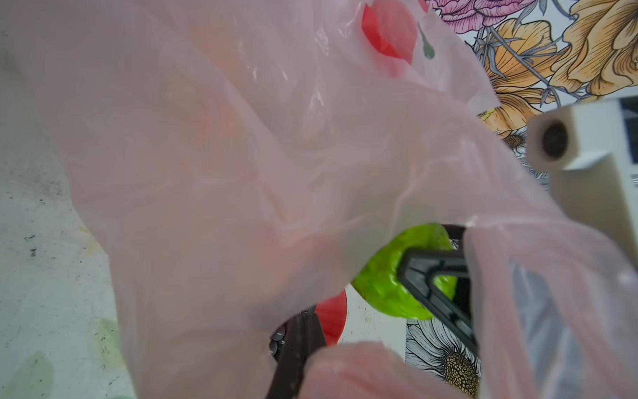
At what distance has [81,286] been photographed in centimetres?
18.1

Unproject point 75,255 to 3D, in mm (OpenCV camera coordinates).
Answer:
(-196, 42, 179)

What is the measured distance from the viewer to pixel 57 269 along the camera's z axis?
171 millimetres

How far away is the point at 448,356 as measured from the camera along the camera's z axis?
2.289ft

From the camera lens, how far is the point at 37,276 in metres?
0.163

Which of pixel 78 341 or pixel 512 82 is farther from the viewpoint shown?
pixel 512 82

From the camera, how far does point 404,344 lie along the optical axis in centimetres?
66.6

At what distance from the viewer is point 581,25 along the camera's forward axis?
39.9 cm

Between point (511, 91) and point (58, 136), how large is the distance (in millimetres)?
726

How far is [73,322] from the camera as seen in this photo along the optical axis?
176mm

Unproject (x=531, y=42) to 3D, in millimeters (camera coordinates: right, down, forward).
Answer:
(378, -262, 434)

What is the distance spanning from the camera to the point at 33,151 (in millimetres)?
166

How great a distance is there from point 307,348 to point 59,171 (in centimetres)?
23.7

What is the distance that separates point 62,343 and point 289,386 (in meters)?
0.225

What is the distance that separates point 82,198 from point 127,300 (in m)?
0.086

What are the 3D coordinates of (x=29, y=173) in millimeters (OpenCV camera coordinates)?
(-216, -18, 164)

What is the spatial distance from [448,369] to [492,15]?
794mm

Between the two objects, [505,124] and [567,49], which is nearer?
[567,49]

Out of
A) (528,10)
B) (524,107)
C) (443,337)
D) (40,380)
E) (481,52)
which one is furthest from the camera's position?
(443,337)

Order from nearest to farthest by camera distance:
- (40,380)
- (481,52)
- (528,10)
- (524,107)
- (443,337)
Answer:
(40,380) → (528,10) → (481,52) → (524,107) → (443,337)

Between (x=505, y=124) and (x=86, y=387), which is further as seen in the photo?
(x=505, y=124)

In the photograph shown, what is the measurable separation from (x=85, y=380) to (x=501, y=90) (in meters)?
0.757

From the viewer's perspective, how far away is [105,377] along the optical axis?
187 mm
